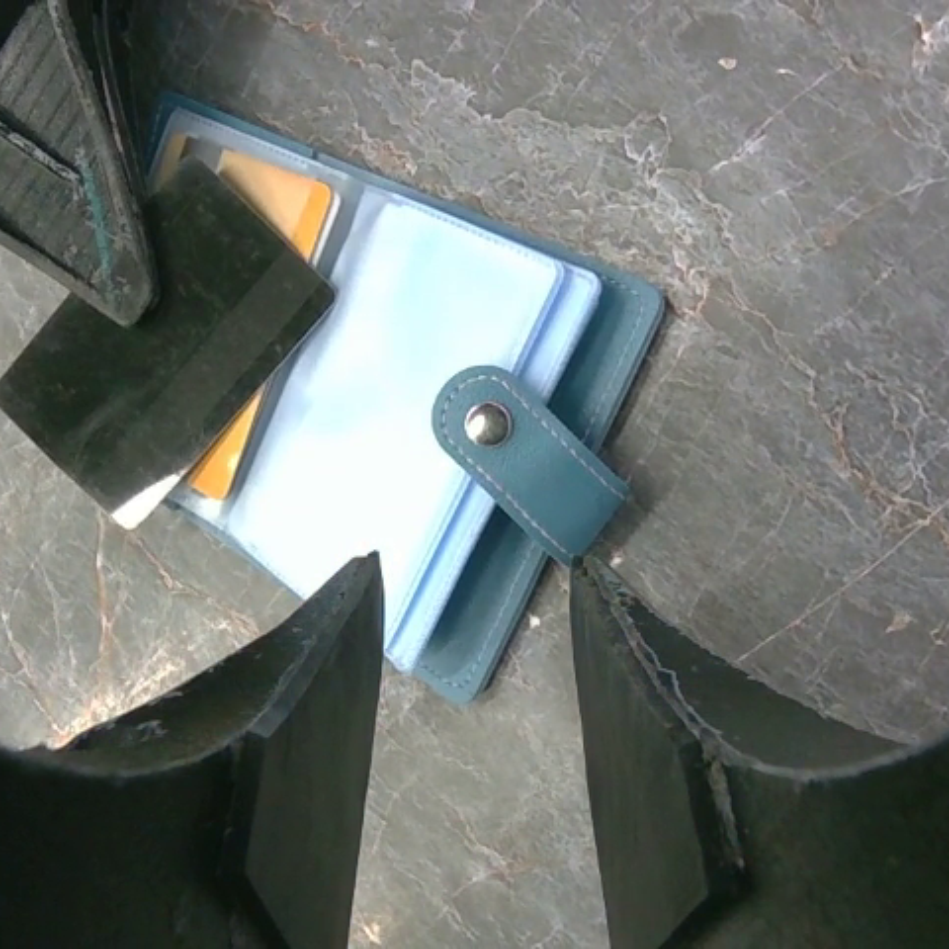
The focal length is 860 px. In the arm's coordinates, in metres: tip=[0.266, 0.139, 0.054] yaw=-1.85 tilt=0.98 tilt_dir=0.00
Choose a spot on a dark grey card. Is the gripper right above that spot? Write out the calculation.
Dark grey card: pixel (123, 396)
Going straight down, the gripper lands at: (552, 560)
Error right in the picture ≈ -0.111 m
Error up in the picture ≈ 0.040 m
Picture right, in the arm's axes = (cos(yaw), sin(yaw)) = (cos(-1.85), sin(-1.85)) = (-0.276, -0.961)
Picture up, in the arm's axes = (-sin(yaw), cos(yaw)) = (0.961, -0.276)
Move = error right * picture right + error up * picture up = -0.111 * (-0.276, -0.961) + 0.040 * (0.961, -0.276) = (0.069, 0.096) m
New position = tip + move = (0.266, 0.139) + (0.069, 0.096) = (0.335, 0.235) m
Length of the move = sqrt(0.069^2 + 0.096^2) = 0.118 m
Lined up (within 0.02 m)? 0.118 >= 0.02, so no
